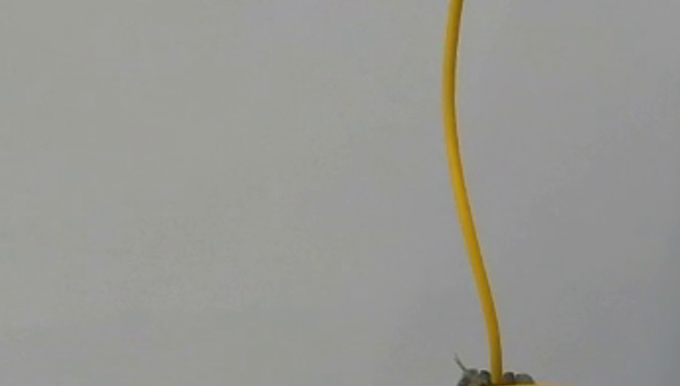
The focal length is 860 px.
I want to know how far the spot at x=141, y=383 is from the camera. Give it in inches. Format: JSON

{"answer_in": 25.9}

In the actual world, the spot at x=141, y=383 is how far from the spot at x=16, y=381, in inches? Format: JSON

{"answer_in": 3.3}

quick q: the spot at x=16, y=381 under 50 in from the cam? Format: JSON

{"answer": true}

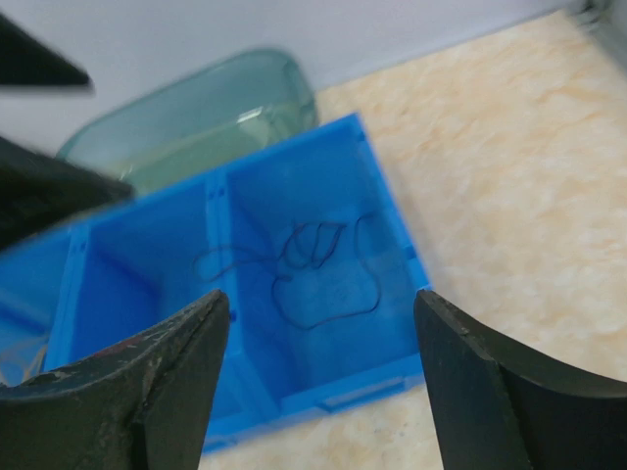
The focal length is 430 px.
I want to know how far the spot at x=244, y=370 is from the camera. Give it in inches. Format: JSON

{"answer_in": 12.0}

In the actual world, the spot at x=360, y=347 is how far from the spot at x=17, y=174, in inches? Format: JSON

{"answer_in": 11.8}

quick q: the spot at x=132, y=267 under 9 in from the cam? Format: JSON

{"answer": false}

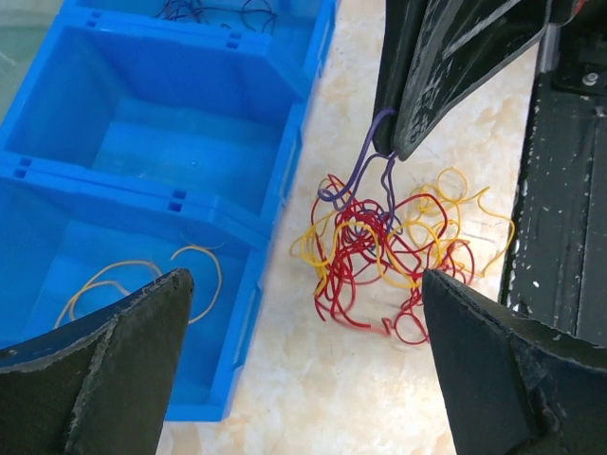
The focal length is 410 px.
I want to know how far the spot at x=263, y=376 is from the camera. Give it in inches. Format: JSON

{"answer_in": 14.9}

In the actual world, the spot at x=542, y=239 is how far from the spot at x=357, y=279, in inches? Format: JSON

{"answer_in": 7.3}

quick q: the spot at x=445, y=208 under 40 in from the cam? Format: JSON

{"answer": true}

